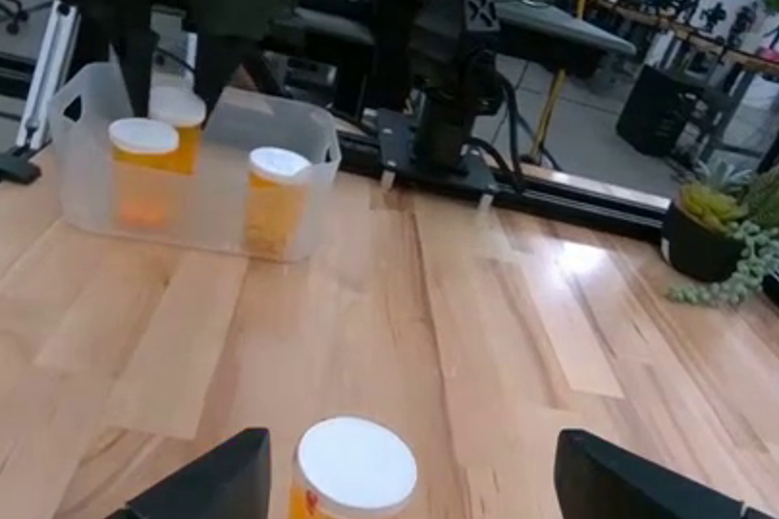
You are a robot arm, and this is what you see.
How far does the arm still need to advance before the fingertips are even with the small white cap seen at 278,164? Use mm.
About 358 mm along the axis.
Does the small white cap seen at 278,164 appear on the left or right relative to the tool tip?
Left for the small white cap seen at 278,164.
